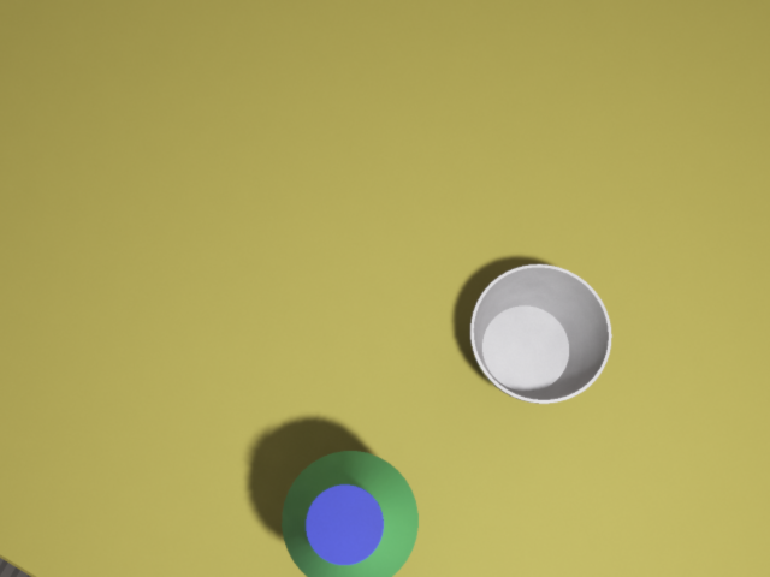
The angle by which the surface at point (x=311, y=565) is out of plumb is 26°.
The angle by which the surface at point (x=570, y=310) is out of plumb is 13°.
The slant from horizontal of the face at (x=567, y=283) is 82°.
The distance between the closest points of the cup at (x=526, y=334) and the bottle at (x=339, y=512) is 7.1cm.
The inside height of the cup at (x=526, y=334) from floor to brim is 5.4cm.
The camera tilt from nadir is 13°.
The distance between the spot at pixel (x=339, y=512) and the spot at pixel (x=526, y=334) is 22.9cm.
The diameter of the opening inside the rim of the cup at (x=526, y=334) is 7.4cm.
